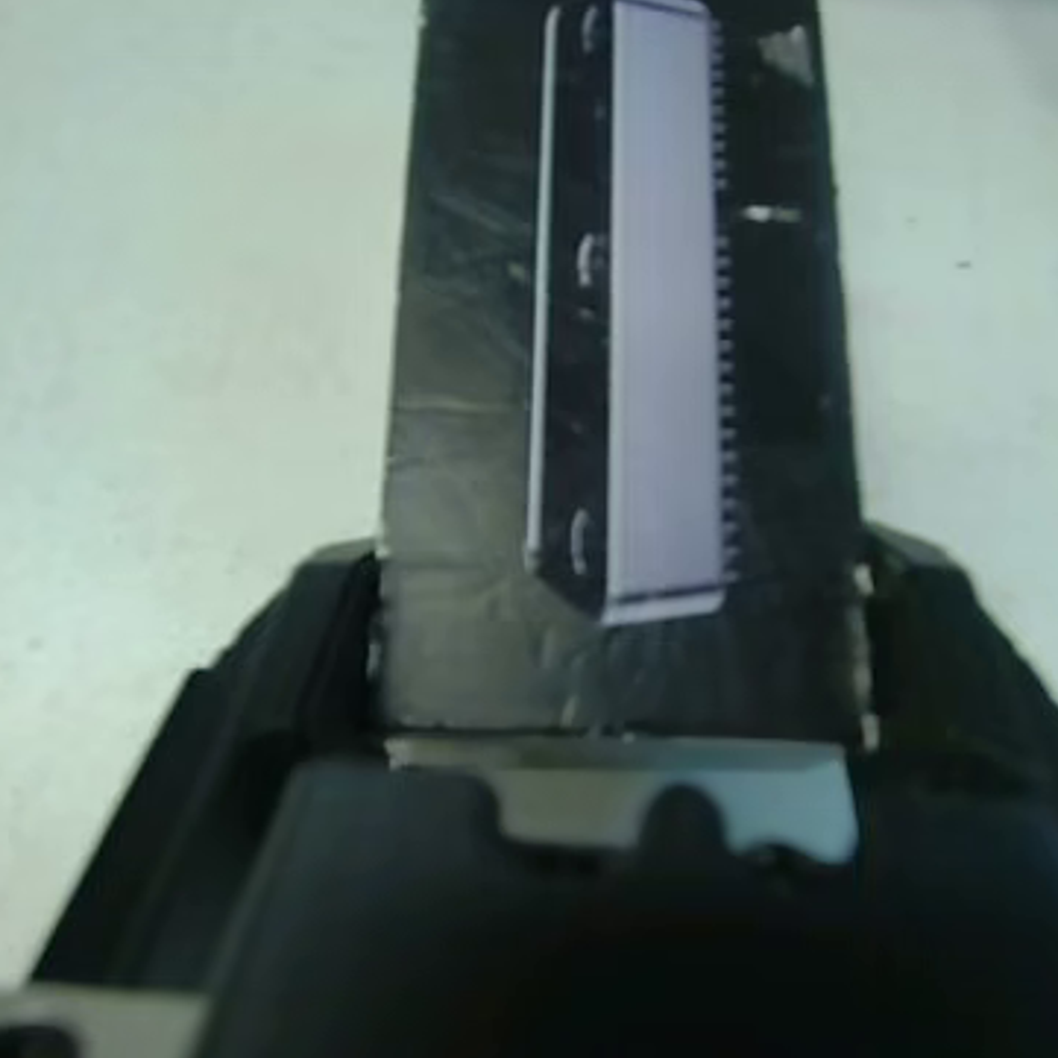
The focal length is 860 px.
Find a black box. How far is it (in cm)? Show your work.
Location: (622, 511)
Endpoints: (400, 324), (842, 332)
Span in the image = sqrt((842 - 400)**2 + (332 - 324)**2) = 442 px
Real span ~ 5.7 cm
Distance = focal length * real span / span in the image = 860 * 5.7 / 442 = 11.1 cm
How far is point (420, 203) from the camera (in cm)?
11.5
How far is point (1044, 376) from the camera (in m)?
0.184
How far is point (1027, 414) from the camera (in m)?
0.179
